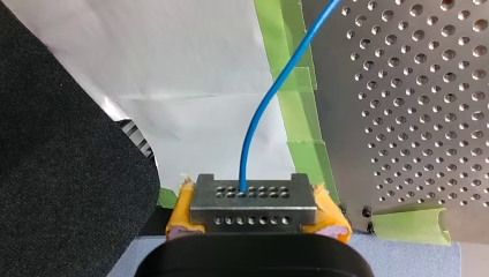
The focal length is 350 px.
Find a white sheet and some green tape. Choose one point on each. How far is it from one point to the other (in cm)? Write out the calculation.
White sheet: pixel (167, 55), depth ≈ 39.8 cm
Green tape: pixel (406, 226), depth ≈ 40.1 cm
Difference across the image ≈ 33.7 cm
Depth difference = 40.1 − 39.8 = 0.3 cm
Straight-line distance = √(difference across the image² + depth difference²) = √(33.7² + 0.3²) = 33.7 cm
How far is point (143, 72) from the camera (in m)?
0.439
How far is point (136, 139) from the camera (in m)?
0.566
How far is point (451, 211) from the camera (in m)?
0.376
